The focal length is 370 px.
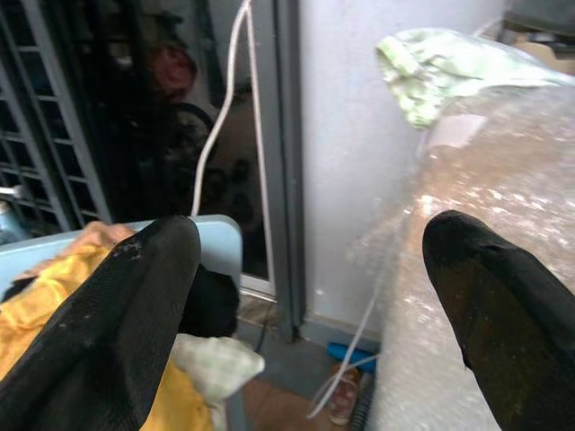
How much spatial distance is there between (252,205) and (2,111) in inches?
34.22

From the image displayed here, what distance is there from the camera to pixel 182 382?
0.340 meters

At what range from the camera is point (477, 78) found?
0.291 m

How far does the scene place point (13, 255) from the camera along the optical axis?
516 millimetres

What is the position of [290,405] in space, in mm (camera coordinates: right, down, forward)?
(0, 521, 976)

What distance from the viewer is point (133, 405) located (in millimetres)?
64

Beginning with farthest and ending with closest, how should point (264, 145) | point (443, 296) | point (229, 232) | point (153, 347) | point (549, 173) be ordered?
1. point (264, 145)
2. point (229, 232)
3. point (549, 173)
4. point (443, 296)
5. point (153, 347)

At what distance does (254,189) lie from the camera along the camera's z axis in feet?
3.410

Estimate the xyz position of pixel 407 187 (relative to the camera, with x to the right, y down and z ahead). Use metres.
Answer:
(0.083, -0.018, 0.260)

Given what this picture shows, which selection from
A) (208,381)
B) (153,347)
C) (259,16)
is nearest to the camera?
(153,347)

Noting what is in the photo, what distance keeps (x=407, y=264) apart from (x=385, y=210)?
0.046 m

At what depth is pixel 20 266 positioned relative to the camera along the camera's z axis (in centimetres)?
51.8

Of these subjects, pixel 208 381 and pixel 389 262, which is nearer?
pixel 389 262

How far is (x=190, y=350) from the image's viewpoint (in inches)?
15.27

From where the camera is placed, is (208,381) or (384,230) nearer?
(384,230)

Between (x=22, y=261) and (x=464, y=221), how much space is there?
606 mm

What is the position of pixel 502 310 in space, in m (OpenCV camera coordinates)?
(0.040, 0.019, 0.069)

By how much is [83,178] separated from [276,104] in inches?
30.52

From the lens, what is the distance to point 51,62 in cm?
98.6

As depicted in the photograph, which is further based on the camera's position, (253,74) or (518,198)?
(253,74)

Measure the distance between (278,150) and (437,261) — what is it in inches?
30.24

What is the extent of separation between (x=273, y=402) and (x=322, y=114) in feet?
2.515

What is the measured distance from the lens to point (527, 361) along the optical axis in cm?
6.3
